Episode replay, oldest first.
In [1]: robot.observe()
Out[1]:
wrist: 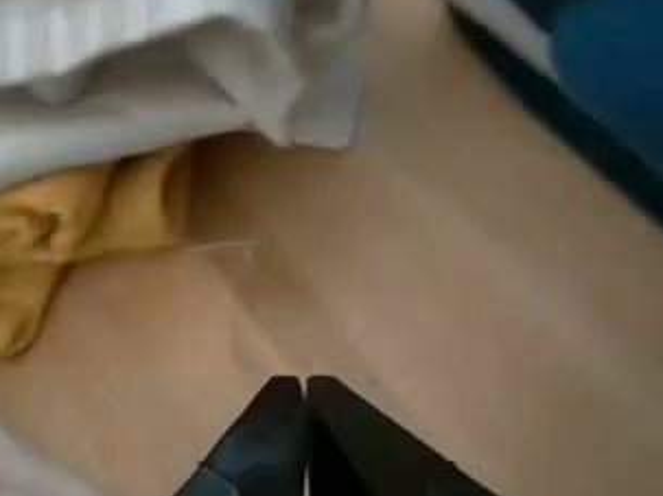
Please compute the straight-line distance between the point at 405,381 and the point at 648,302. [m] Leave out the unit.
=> 0.047
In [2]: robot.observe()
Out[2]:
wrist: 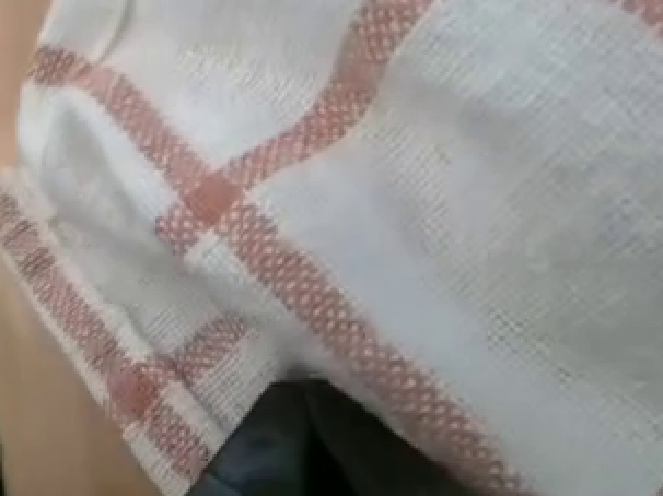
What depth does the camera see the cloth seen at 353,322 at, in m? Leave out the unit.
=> 0.095
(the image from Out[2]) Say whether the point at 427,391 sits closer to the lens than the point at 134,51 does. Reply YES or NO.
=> YES.
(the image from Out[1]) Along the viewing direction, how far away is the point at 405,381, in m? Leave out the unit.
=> 0.138
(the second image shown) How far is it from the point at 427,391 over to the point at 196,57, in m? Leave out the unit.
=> 0.062
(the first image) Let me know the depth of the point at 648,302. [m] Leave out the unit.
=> 0.139
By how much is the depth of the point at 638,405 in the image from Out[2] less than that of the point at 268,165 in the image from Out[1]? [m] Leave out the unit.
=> 0.081
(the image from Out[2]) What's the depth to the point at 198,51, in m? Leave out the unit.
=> 0.112
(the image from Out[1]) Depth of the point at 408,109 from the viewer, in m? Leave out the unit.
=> 0.172
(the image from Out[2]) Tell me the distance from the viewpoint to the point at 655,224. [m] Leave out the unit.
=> 0.087
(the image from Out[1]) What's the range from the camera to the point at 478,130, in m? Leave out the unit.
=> 0.165
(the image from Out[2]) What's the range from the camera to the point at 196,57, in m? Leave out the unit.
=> 0.112
